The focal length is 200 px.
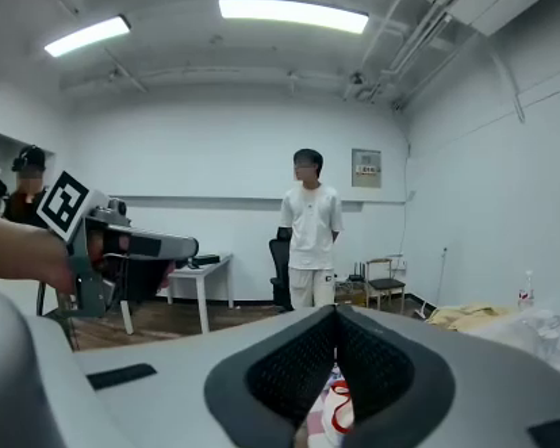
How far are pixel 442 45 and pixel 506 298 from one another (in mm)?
2670

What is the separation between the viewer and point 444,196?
70.75 inches

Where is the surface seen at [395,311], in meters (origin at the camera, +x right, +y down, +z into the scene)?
(1.344, 1.118, 2.129)

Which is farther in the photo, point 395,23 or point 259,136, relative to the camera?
point 259,136

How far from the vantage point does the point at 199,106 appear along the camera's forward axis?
8.450 feet

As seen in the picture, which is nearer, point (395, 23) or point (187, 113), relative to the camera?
point (395, 23)

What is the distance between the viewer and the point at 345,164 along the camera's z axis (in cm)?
256.9

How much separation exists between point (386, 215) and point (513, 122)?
6.363ft

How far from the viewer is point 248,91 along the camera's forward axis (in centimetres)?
254.3

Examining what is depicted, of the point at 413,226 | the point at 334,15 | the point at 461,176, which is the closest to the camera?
the point at 334,15

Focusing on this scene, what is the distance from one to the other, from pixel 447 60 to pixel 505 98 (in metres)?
0.88

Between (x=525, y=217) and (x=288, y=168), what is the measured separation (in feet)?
8.41

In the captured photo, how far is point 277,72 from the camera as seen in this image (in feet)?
7.14

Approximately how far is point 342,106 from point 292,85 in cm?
77.9

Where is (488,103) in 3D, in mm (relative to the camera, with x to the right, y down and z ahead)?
(1826, -1103, 1023)

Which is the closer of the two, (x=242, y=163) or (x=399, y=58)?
(x=399, y=58)

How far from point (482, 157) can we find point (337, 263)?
2.15 metres

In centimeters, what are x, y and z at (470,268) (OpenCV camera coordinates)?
(182.1, 50.1, 143.6)

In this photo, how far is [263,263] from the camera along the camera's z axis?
270.8 centimetres

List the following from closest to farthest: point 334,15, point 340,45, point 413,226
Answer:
point 334,15
point 340,45
point 413,226

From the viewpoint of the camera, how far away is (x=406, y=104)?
2324mm

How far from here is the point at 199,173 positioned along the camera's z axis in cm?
263.3

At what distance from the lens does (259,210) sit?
2666 mm
